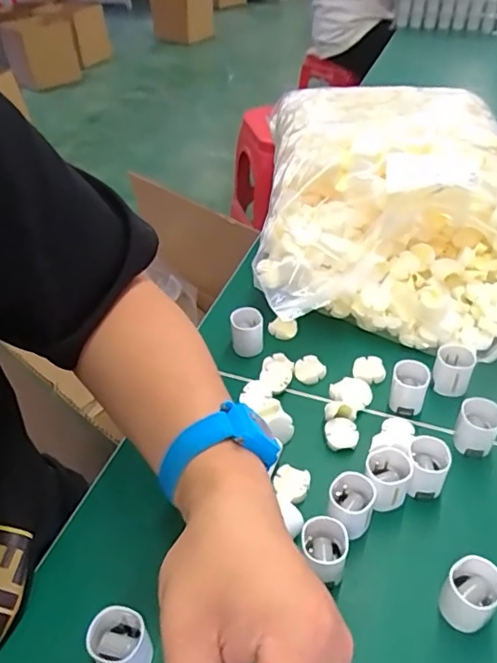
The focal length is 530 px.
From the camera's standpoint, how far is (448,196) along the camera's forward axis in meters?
0.463

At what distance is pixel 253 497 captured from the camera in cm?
25.4

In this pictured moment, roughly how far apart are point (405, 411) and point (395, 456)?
0.066 m

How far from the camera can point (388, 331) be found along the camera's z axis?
49.7 cm

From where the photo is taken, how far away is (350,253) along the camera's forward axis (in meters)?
0.499

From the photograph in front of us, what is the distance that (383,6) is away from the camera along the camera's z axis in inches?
71.22

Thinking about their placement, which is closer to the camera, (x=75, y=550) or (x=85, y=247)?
(x=85, y=247)

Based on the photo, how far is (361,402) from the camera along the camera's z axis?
43.8cm

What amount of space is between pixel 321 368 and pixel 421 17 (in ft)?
4.250

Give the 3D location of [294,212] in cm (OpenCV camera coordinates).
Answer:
(4.3, -11.1, 49.9)

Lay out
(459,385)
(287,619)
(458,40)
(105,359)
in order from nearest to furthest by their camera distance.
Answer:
(287,619) < (105,359) < (459,385) < (458,40)

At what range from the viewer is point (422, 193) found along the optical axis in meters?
0.451

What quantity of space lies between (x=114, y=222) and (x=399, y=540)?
294mm

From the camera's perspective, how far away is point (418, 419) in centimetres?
43.6

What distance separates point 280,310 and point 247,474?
19.8 centimetres

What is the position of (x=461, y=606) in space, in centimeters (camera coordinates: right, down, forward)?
(12.6, 16.3, 31.6)

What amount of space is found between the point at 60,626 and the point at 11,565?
4.9cm

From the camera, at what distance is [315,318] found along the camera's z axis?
521 mm

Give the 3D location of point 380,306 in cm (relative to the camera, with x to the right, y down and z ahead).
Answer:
(12.2, -2.3, 49.2)

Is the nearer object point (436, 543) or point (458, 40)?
point (436, 543)

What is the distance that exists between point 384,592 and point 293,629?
19.2 centimetres

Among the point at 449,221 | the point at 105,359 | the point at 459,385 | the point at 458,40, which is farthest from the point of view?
the point at 458,40

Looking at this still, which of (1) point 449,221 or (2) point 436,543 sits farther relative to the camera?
(1) point 449,221
